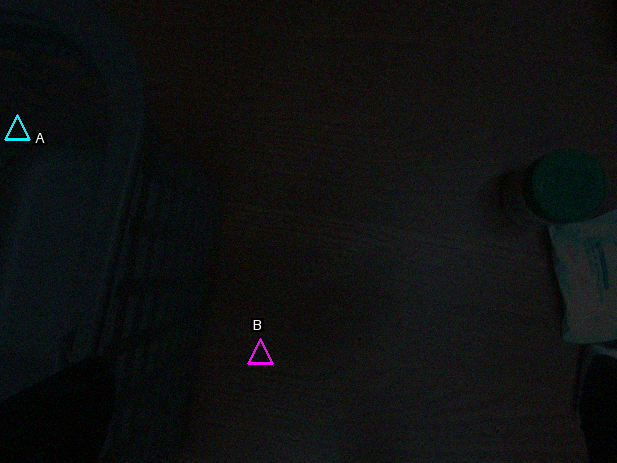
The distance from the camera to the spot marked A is 16.1 in.
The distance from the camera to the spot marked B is 18.2 in.
